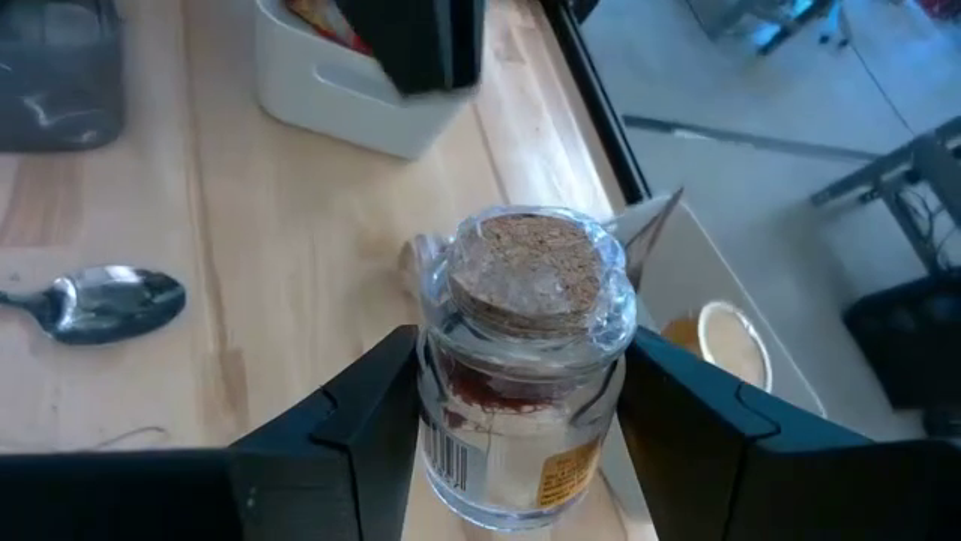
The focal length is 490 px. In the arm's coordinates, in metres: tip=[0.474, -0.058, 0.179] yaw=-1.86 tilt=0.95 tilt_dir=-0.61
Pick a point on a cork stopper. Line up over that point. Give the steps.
Cork stopper: at (526, 275)
Where the gripper would land: (525, 350)
Error right in the picture ≈ -0.016 m
Error up in the picture ≈ 0.001 m
Picture right, in the arm's axes = (cos(yaw), sin(yaw)) = (cos(-1.86), sin(-1.86)) = (-0.285, -0.958)
Picture up, in the arm's axes = (-sin(yaw), cos(yaw)) = (0.958, -0.285)
Move = error right * picture right + error up * picture up = -0.016 * (-0.285, -0.958) + 0.001 * (0.958, -0.285) = (0.006, 0.015) m
Target = tip + move = (0.474, -0.058) + (0.006, 0.015) = (0.480, -0.043) m
Length of the move = sqrt(0.006^2 + 0.015^2) = 0.016 m
Lined up to begin with (within 0.02 m)? 0.016 < 0.02, so yes
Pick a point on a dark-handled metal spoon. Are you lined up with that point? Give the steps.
Dark-handled metal spoon: at (108, 302)
Where the gripper would land: (525, 350)
Error right in the picture ≈ -0.126 m
Error up in the picture ≈ 0.059 m
Picture right, in the arm's axes = (cos(yaw), sin(yaw)) = (cos(-1.86), sin(-1.86)) = (-0.285, -0.958)
Picture up, in the arm's axes = (-sin(yaw), cos(yaw)) = (0.958, -0.285)
Move = error right * picture right + error up * picture up = -0.126 * (-0.285, -0.958) + 0.059 * (0.958, -0.285) = (0.092, 0.104) m
Target = tip + move = (0.474, -0.058) + (0.092, 0.104) = (0.566, 0.046) m
Length of the move = sqrt(0.092^2 + 0.104^2) = 0.139 m
Lined up (within 0.02 m)? 0.139 >= 0.02, so no
